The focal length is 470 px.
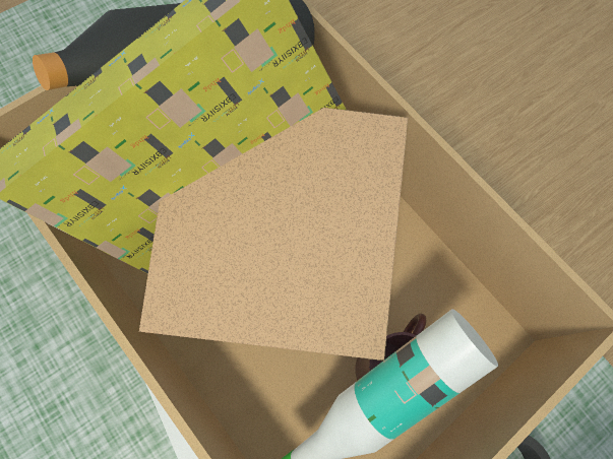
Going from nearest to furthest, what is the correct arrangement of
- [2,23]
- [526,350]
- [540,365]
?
[540,365] → [526,350] → [2,23]

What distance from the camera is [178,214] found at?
456 millimetres

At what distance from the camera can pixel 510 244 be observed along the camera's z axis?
53.6 centimetres

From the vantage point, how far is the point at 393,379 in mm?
411

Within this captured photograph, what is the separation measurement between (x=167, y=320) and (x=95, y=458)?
0.26 meters

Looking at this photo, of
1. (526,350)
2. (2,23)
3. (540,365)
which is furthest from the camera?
(2,23)

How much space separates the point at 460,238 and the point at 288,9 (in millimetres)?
378

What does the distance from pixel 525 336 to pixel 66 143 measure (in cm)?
58.8

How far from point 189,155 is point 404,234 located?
0.35 meters

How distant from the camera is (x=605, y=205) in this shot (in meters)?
1.43

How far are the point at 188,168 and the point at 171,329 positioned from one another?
15.3 centimetres

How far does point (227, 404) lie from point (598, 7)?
73.75 inches

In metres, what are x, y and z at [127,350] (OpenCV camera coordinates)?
(-0.168, 0.114, 0.445)

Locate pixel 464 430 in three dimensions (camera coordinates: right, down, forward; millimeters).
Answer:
(182, 232, 543)

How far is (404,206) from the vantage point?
2.243ft

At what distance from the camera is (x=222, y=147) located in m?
0.45

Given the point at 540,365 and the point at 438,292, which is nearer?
the point at 540,365

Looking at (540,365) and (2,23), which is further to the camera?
(2,23)

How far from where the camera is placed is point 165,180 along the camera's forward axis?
443 millimetres

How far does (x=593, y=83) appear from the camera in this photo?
1.57 metres

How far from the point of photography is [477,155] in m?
1.46

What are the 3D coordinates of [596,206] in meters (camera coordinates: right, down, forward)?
(0.884, -0.070, 1.426)
